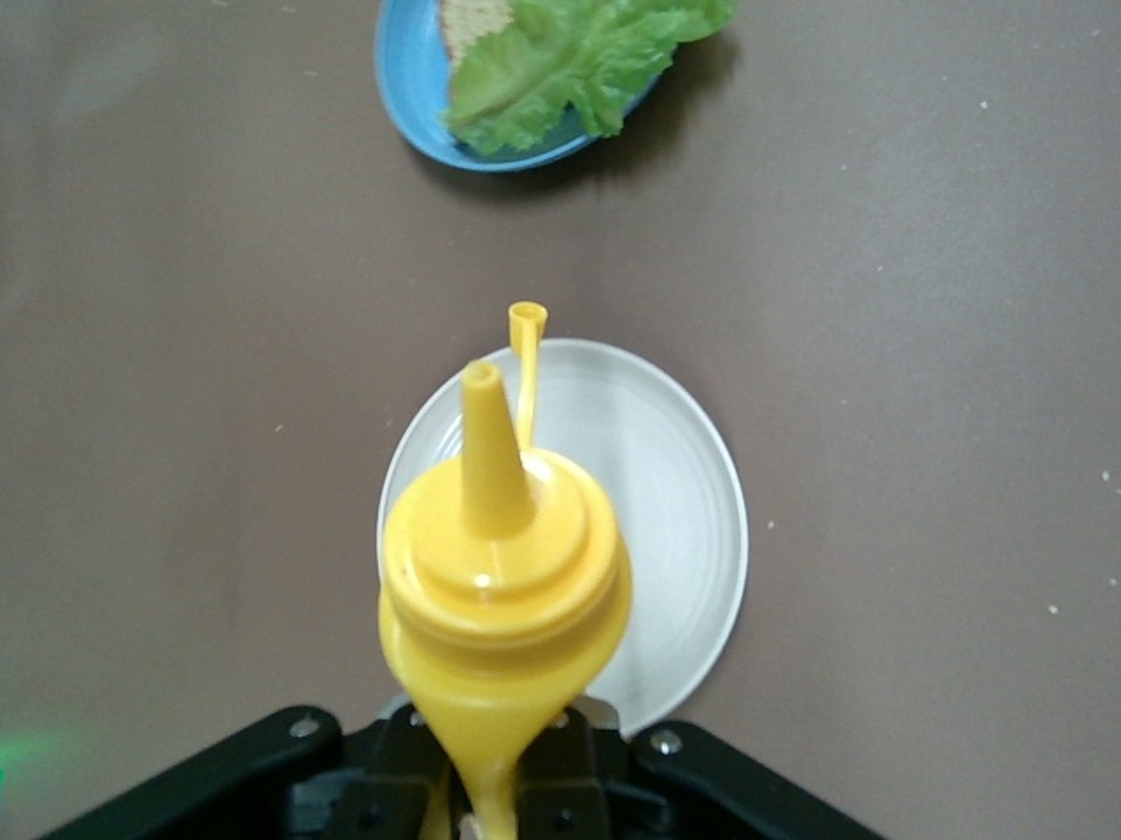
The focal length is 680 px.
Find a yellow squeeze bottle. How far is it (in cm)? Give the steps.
Location: (503, 608)
Endpoints: (391, 512), (622, 630)
Span in pixels = √((622 - 391)² + (630 - 512)²) = 259 px
True span ≈ 4.1 cm
Depth = focal length · true span / span in pixels = 680 · 4.1 / 259 = 10.8 cm
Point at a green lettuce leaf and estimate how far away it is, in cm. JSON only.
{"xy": [582, 53], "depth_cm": 34.2}
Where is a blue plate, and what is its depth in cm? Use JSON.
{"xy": [410, 60], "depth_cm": 41.5}
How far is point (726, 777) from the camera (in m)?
0.10
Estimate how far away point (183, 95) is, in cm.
51.4
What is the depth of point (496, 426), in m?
0.09
